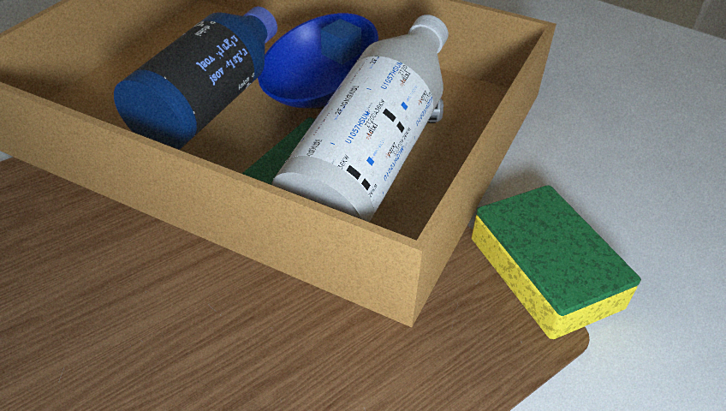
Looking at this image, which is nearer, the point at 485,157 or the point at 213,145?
the point at 485,157

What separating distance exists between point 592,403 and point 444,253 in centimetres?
12.9

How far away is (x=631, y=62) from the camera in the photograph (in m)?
0.653

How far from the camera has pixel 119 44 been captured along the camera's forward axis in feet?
2.065

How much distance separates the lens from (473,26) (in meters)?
0.580

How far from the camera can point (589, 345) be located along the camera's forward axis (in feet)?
1.330

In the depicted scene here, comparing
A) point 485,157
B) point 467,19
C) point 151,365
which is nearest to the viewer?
point 151,365

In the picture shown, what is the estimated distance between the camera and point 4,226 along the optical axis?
18.25 inches

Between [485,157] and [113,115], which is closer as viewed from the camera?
[485,157]

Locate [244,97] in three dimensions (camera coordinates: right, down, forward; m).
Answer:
(-0.110, -0.101, 0.583)

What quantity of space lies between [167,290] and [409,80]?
220 mm

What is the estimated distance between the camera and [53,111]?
445 millimetres

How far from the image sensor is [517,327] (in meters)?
0.411

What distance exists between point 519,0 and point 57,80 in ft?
1.684

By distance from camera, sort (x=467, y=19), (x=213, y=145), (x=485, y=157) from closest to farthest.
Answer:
(x=485, y=157) → (x=213, y=145) → (x=467, y=19)

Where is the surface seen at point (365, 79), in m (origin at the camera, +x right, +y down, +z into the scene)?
(0.001, -0.088, 0.436)

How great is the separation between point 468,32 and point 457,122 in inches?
3.62

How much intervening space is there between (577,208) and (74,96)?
45.4 cm

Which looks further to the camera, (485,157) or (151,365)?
(485,157)

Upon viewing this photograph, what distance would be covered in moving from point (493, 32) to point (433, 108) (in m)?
0.154

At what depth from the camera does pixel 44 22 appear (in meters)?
0.542

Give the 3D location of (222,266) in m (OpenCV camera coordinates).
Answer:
(-0.099, 0.043, 0.441)

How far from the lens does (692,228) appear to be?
1.585ft
